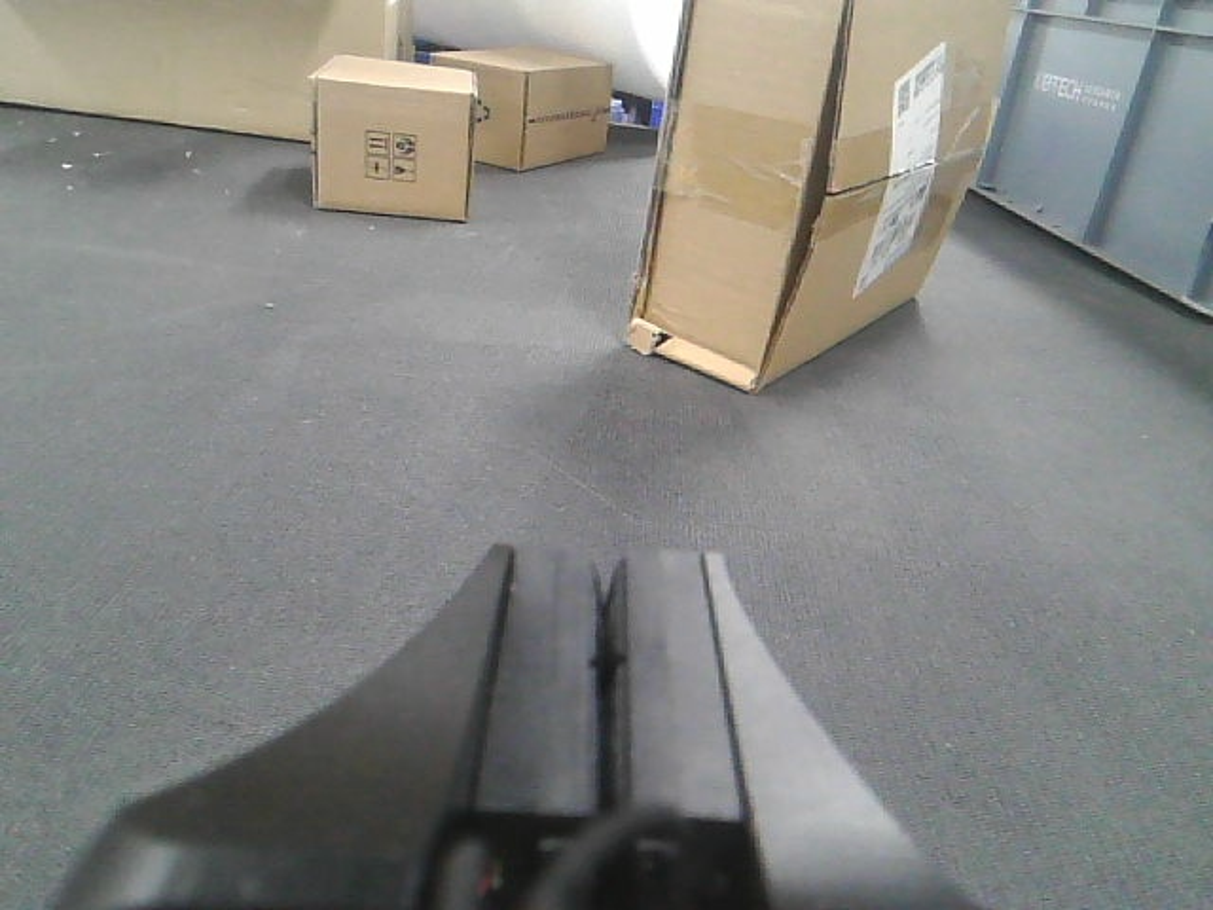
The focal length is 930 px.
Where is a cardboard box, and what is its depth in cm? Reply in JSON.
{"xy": [393, 122], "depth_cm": 72.7}
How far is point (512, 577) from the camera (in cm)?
11.5
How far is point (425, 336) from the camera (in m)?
0.556
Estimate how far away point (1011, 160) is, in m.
1.024
